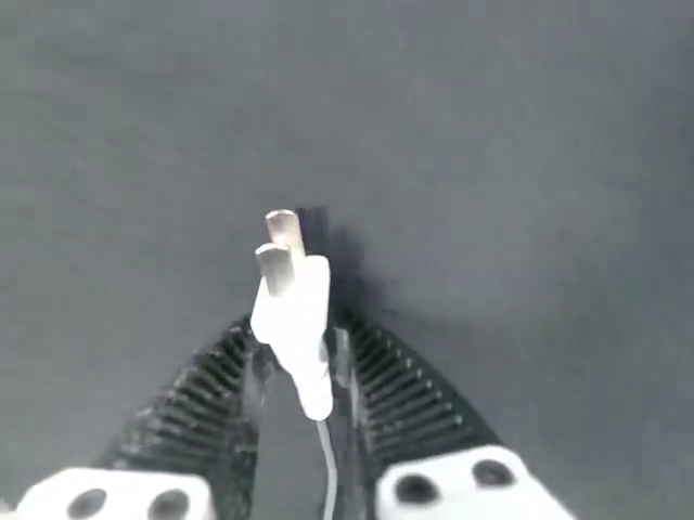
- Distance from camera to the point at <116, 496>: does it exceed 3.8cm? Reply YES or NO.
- YES
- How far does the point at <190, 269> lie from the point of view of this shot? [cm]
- 11.6cm
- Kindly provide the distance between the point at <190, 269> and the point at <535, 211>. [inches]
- 3.1in
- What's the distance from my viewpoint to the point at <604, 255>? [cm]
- 11.0cm
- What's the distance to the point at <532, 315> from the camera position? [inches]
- 4.7in
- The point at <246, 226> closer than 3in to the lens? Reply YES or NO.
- NO
